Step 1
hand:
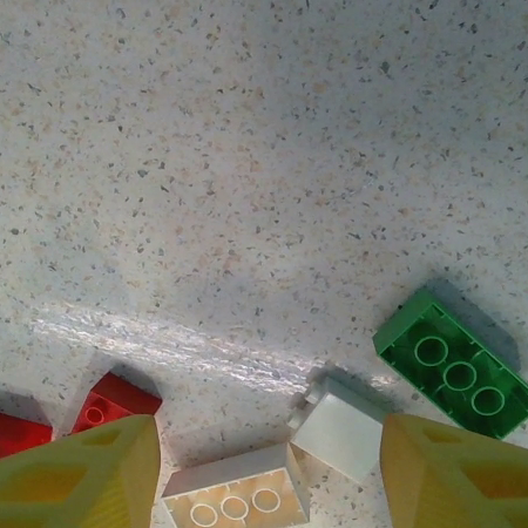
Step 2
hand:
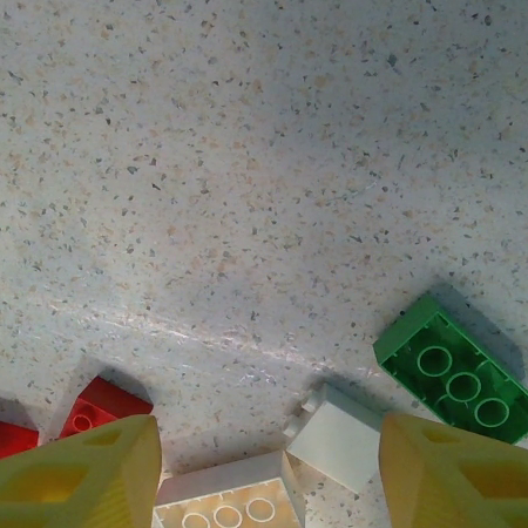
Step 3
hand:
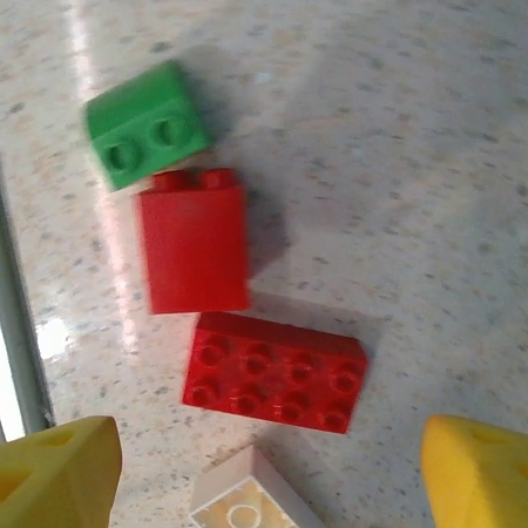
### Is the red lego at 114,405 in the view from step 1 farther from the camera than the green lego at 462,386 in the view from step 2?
Yes

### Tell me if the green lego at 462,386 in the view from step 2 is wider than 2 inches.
No

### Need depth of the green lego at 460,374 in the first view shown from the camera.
7.4 inches

